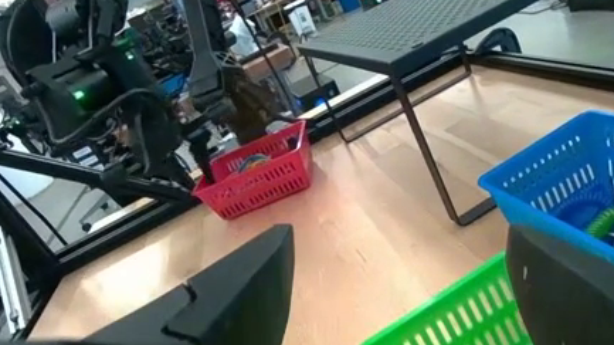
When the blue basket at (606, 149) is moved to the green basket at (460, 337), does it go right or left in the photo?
Left.
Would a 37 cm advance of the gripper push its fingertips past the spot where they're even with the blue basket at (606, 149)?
Yes.
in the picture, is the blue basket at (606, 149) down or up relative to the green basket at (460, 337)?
Up.
